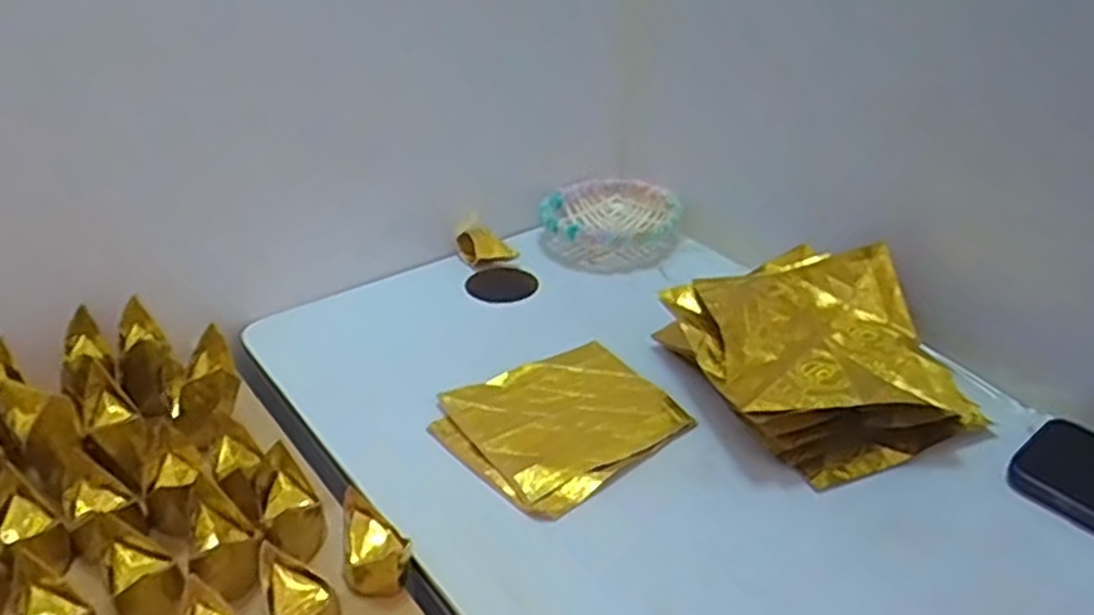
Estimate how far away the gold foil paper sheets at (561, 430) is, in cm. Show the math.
Edges: (428, 430), (696, 423)
Physical size: about 17.1 cm
Apparent size = sqrt((696 - 428)^2 + (430 - 423)^2) = 268 px
Focal length: about 800 px
Depth = focal length * physical size / apparent size = 800 * 17.1 / 268 = 51.0 cm
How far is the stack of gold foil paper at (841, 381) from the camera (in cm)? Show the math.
Edges: (660, 293), (989, 422)
Physical size: about 23.1 cm
Apparent size = sqrt((989 - 660)^2 + (422 - 293)^2) = 353 px
Depth = focal length * physical size / apparent size = 800 * 23.1 / 353 = 52.4 cm
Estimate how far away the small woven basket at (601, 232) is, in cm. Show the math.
Edges: (538, 219), (680, 219)
Physical size: about 12.8 cm
Apparent size = 680 - 538 = 142 px
Depth = focal length * physical size / apparent size = 800 * 12.8 / 142 = 72.1 cm
